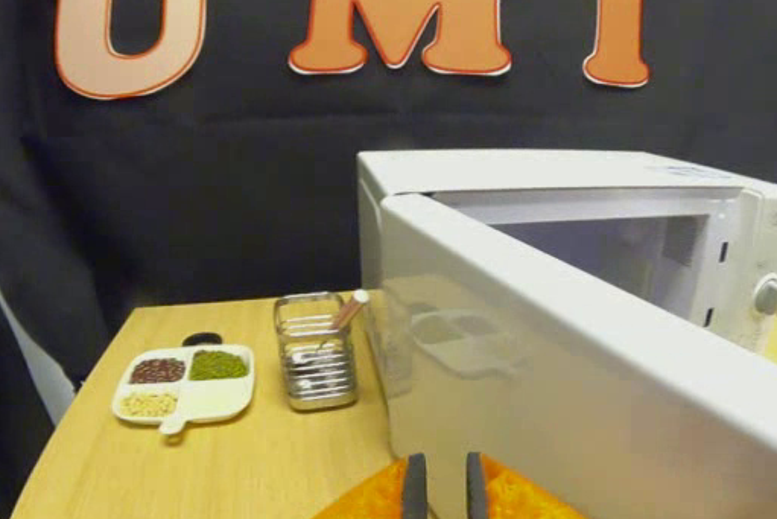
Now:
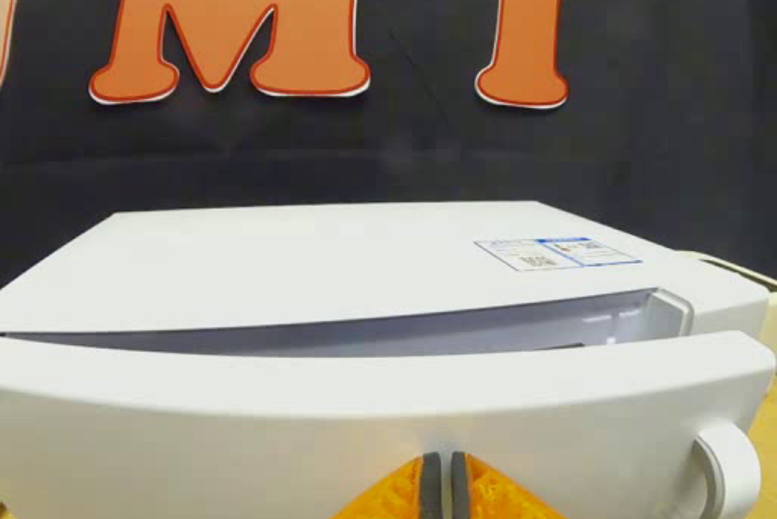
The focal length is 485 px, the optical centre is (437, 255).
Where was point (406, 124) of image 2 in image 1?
[532, 96]
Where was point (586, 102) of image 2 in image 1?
[663, 82]
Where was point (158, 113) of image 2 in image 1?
[347, 83]
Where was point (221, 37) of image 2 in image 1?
[399, 25]
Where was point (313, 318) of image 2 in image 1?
[601, 187]
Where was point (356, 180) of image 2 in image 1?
[501, 138]
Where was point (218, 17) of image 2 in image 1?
[395, 10]
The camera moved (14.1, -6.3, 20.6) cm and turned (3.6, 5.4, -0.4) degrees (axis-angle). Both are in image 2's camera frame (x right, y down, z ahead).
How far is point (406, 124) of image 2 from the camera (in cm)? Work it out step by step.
In image 1: (532, 96)
Lens distortion: too large to triangulate
Estimated depth ≈ 62.7 cm
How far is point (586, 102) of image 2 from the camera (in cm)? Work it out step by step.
In image 1: (663, 82)
Lens distortion: too large to triangulate
Estimated depth ≈ 71.8 cm
